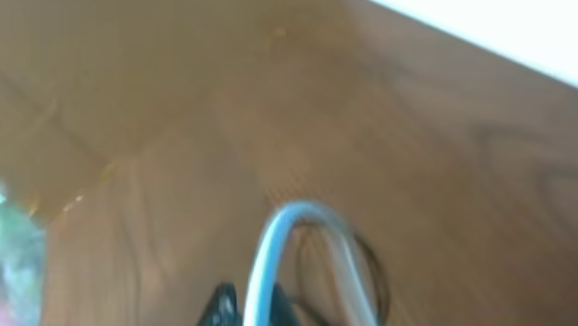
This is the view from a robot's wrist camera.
Q: Find the distance between the spot at 571,108 and the camera. Tell me briefly.
A: Maybe 517 mm.
Q: How far off is the spot at 5,89 from the spot at 418,148? Tell me briefly.
A: It's about 735 mm.
Q: Depth estimate for the spot at 548,70, please. Tell me briefly.
A: It's about 556 mm away.
Q: Is the spot at 5,89 at less than 1600 mm from the camera? Answer yes or no.
A: Yes
Q: Report the depth value at the spot at 10,138. Tell me briefly.
A: It's about 881 mm away.
Q: Say the depth of the spot at 418,148. Tell me briefly.
A: It's 589 mm away.
Q: Along the viewing direction, how far away is the spot at 280,187? Tell me briefly.
A: About 673 mm.
Q: For the log: distance between the spot at 571,108 and the spot at 10,138? Tell me briefly.
A: About 915 mm, straight-line.
